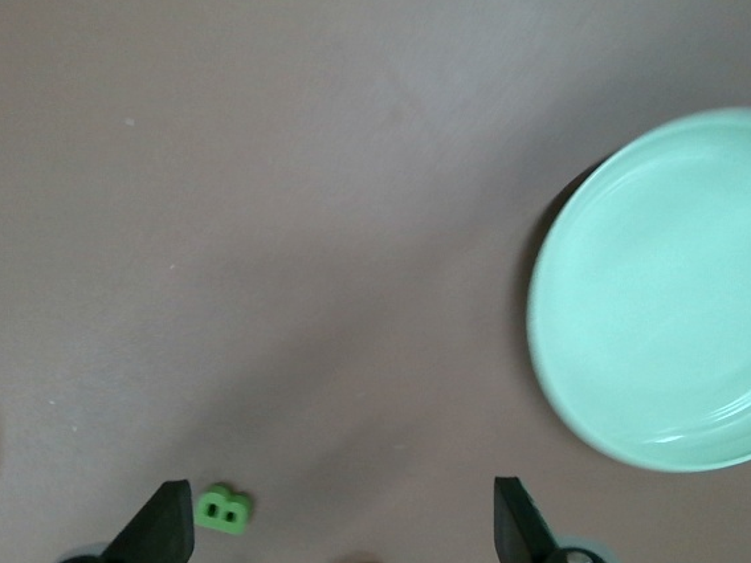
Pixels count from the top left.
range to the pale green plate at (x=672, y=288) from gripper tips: 23.9 cm
